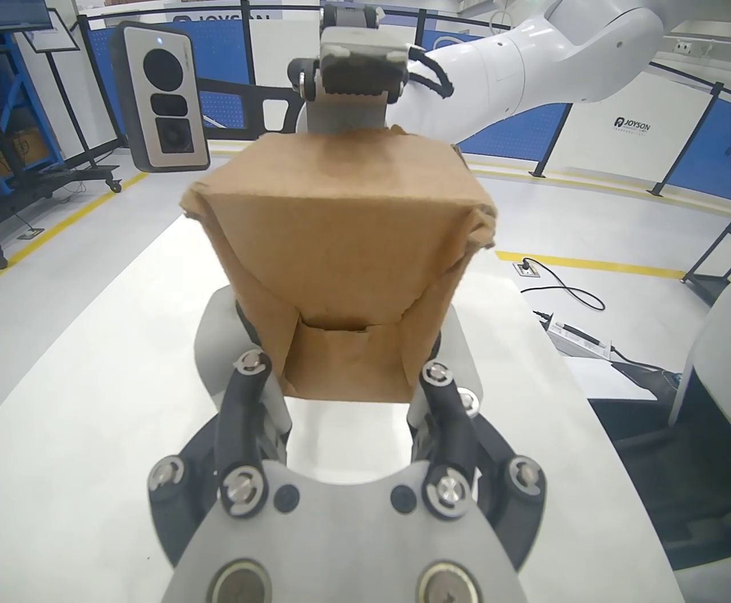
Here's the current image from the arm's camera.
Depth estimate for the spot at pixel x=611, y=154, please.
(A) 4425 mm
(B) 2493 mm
(B) 2493 mm
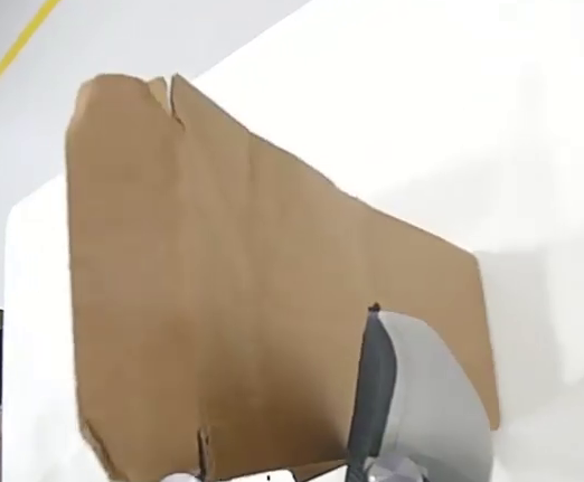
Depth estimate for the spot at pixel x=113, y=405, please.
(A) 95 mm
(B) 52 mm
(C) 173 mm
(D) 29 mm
(A) 95 mm
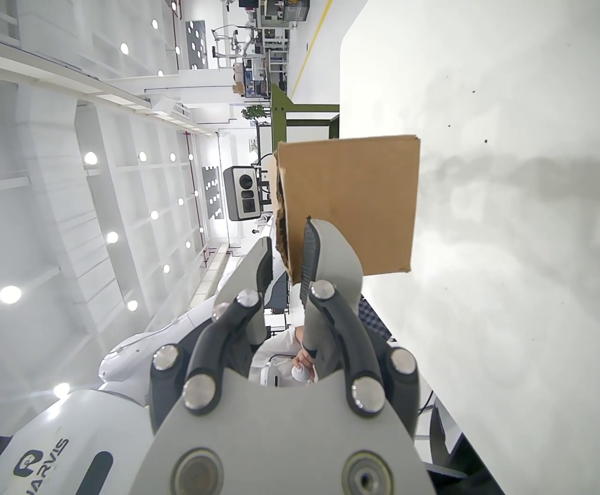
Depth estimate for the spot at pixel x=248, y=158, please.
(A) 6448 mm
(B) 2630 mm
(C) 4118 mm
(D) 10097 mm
(A) 6448 mm
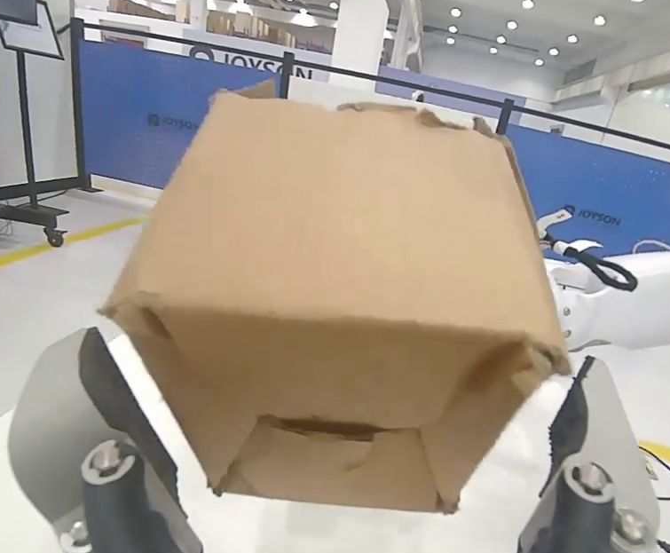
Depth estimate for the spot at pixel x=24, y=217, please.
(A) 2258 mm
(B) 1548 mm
(A) 2258 mm
